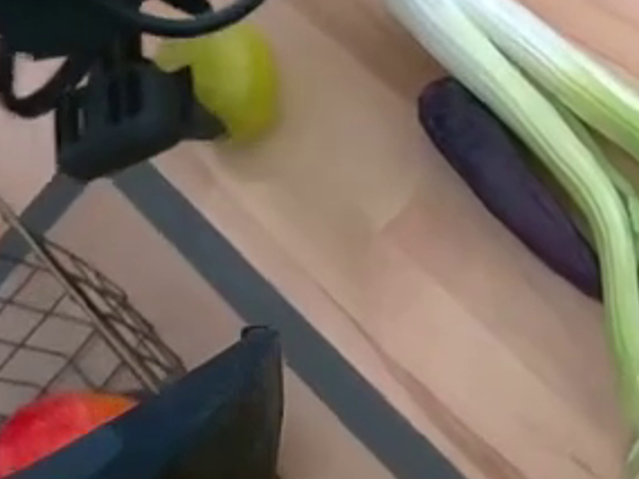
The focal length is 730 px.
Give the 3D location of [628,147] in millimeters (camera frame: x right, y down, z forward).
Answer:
(155, -46, 349)

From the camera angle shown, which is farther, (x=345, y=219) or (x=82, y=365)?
(x=82, y=365)

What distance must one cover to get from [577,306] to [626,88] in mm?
115

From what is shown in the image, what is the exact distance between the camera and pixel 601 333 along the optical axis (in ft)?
1.178

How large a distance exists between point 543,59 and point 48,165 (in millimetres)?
333

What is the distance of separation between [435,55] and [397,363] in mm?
169

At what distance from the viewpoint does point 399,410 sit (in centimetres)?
38.9

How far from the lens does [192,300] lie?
449 millimetres

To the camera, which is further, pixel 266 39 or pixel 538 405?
pixel 266 39

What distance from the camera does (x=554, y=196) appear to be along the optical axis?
36.7cm

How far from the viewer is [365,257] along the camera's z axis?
1.362 feet

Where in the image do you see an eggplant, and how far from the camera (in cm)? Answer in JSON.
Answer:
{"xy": [514, 192], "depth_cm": 36.7}

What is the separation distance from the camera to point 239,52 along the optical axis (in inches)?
16.92

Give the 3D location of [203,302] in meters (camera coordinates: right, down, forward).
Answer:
(-0.067, 0.037, 0.446)

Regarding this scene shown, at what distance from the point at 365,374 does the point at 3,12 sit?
25.3cm

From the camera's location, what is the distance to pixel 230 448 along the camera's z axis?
83 millimetres

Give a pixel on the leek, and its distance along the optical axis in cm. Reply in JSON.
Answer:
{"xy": [595, 115], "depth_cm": 35.6}

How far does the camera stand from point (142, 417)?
3.09 inches

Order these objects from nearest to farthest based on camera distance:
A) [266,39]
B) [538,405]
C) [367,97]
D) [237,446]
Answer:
[237,446] → [538,405] → [367,97] → [266,39]
